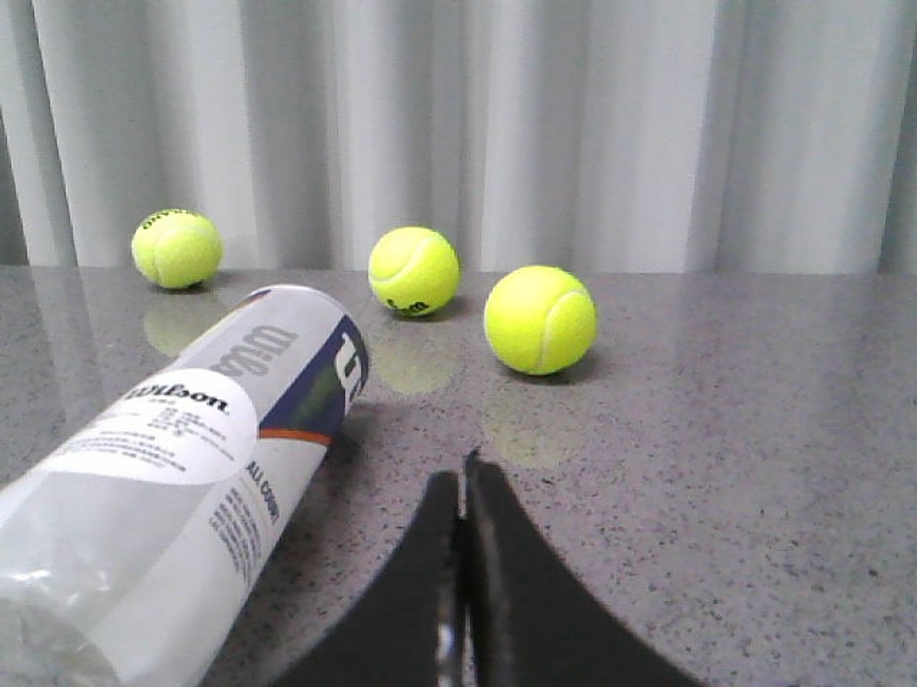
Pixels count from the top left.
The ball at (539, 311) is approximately 2.6 inches in width.
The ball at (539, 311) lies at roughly 15.9 inches from the camera.
